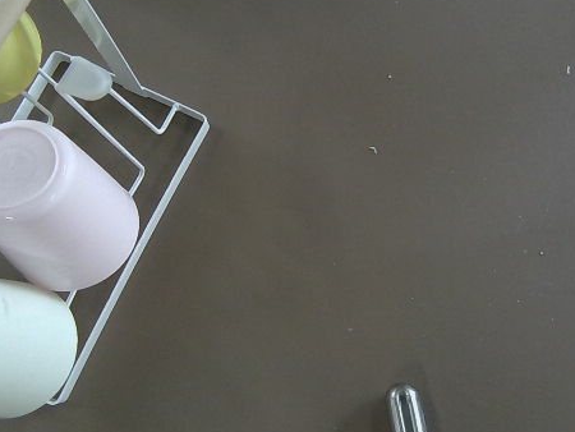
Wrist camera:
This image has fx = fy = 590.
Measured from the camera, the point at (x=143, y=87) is 478 millimetres away.
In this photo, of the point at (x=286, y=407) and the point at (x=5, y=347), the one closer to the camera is the point at (x=5, y=347).
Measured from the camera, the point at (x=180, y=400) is 424 millimetres away.
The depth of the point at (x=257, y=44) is 483 millimetres.
